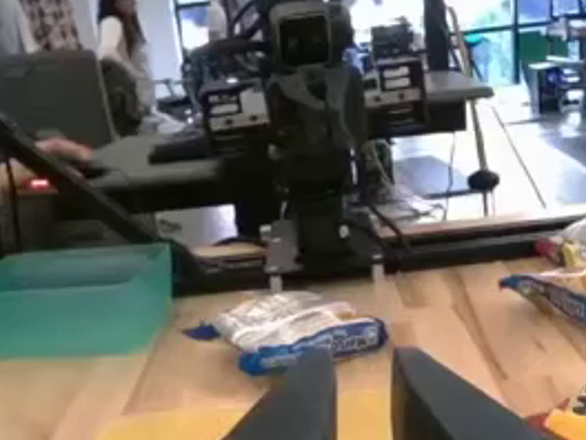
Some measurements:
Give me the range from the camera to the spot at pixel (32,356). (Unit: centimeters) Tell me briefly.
Along the camera's viewing axis, the spot at pixel (32,356) is 66 centimeters out.
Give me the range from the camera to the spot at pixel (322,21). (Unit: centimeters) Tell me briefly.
Along the camera's viewing axis, the spot at pixel (322,21) is 58 centimeters out.
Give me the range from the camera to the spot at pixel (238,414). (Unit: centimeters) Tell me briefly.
Along the camera's viewing axis, the spot at pixel (238,414) is 51 centimeters out.
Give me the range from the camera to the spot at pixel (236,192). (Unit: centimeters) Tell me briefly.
Along the camera's viewing axis, the spot at pixel (236,192) is 116 centimeters out.
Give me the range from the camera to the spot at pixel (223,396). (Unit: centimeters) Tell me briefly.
Along the camera's viewing axis, the spot at pixel (223,396) is 54 centimeters out.
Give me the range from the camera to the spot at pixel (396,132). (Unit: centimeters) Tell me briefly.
Along the camera's viewing axis, the spot at pixel (396,132) is 61 centimeters out.
